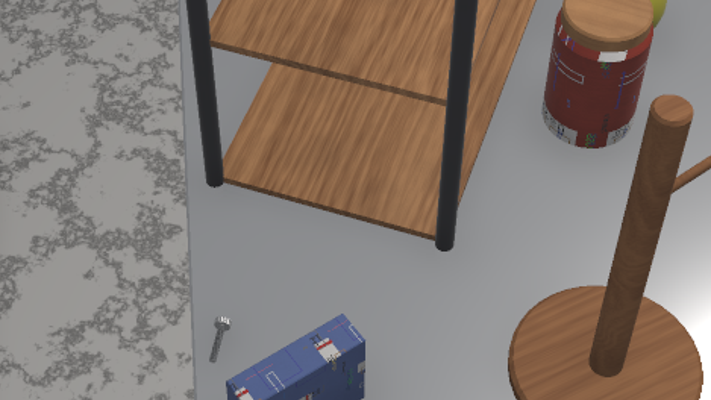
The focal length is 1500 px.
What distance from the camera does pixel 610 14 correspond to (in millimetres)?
1098

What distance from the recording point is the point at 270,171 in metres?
1.156

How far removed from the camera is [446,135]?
101.8cm

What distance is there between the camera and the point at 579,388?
1032mm

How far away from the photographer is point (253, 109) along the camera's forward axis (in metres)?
1.195

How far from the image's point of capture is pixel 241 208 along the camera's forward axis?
114.2 cm

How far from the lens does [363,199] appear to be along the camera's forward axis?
1.140 metres

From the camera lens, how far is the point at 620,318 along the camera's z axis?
38.60 inches
